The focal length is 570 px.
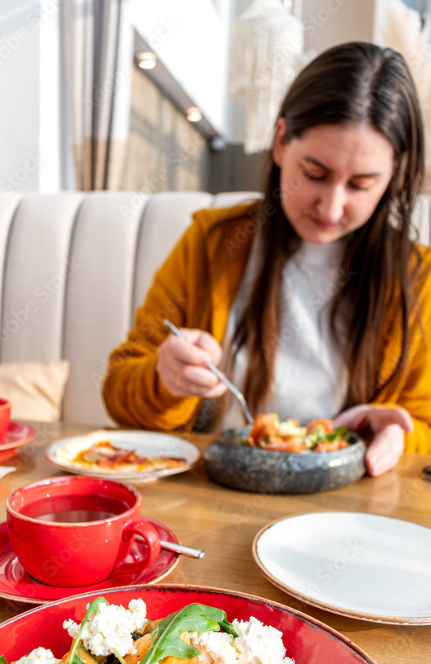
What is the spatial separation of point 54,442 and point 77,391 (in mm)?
896

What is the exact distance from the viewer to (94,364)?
5.85ft

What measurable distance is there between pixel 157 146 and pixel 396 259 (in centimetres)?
457

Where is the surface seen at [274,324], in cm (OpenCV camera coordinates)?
(14, -2, 137)

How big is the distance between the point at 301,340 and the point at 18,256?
3.29ft

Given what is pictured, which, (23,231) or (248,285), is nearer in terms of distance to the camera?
(248,285)

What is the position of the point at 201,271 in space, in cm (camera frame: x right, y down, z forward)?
(-3, -15, 146)

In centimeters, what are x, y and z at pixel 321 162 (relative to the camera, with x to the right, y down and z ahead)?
(20, -33, 112)

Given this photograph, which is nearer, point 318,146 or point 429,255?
point 318,146

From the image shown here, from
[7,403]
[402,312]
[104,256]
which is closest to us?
[7,403]

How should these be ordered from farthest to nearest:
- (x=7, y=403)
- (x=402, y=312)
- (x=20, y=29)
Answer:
(x=20, y=29) → (x=402, y=312) → (x=7, y=403)

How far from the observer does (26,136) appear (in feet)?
10.2

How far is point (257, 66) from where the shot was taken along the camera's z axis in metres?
4.20

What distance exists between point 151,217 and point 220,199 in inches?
9.0

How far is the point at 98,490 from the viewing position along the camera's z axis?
546 millimetres

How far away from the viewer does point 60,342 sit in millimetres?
1807

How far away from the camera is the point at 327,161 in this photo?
1.11 metres

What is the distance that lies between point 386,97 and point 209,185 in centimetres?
674

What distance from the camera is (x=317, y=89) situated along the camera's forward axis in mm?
1179

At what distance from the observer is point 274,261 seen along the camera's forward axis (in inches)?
55.1

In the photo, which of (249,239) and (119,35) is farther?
(119,35)

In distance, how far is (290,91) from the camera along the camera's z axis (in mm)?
1298

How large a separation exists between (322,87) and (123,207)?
86cm
